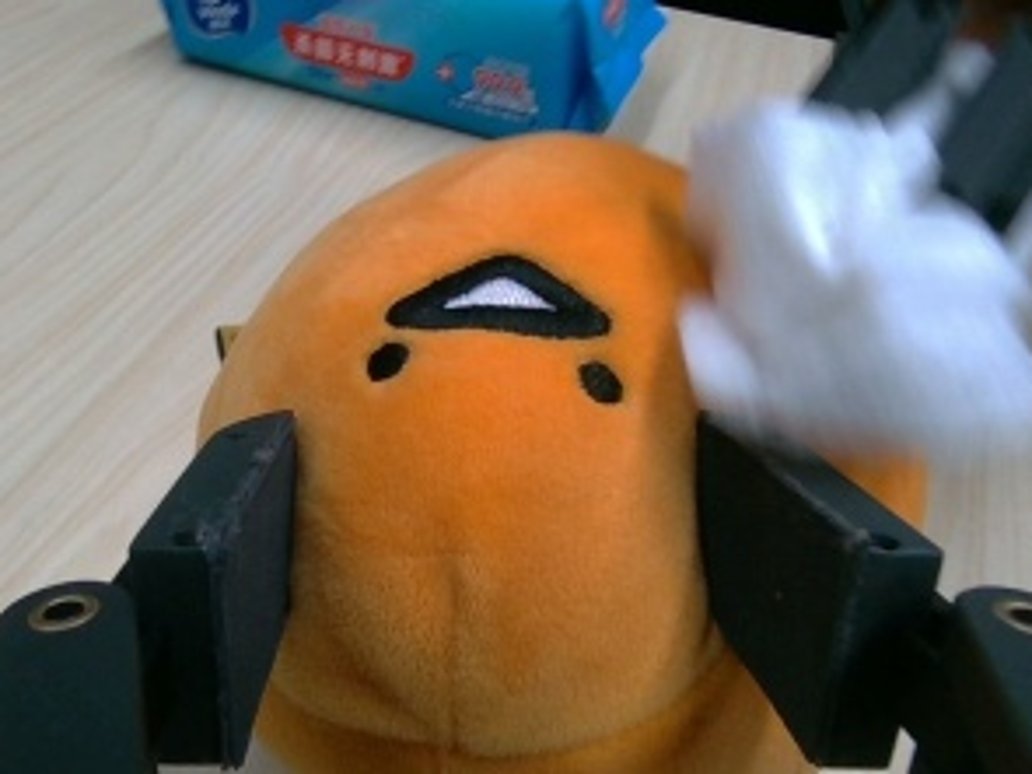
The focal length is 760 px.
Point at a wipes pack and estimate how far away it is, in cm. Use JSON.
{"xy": [495, 68], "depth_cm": 29.6}
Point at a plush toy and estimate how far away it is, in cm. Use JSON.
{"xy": [512, 691], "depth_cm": 7.9}
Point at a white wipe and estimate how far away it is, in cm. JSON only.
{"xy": [855, 348], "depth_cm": 8.0}
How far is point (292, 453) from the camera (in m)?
0.090
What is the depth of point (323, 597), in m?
0.086
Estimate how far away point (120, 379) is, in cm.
21.8
